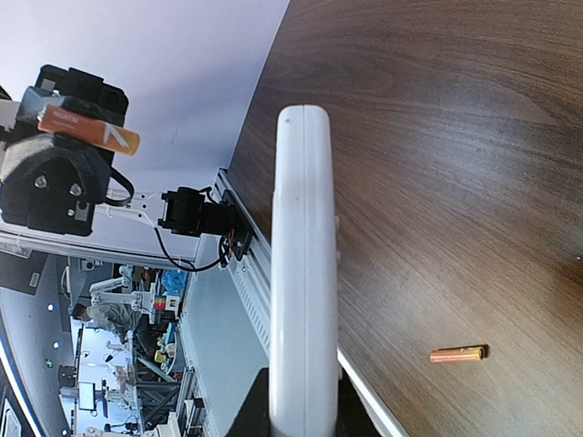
Comparing the spot at (30, 219) with the spot at (490, 208), the nearer to the camera is the spot at (30, 219).
Comparing the spot at (297, 222) with the spot at (422, 14), the nearer to the camera is the spot at (297, 222).
Comparing the spot at (177, 110) with the spot at (468, 414), the nearer to the camera is the spot at (468, 414).
The spot at (505, 167) lies at roughly 18.6 centimetres from the camera.
A straight line from the spot at (30, 219) to the spot at (297, 222) would be 16.9 centimetres long.
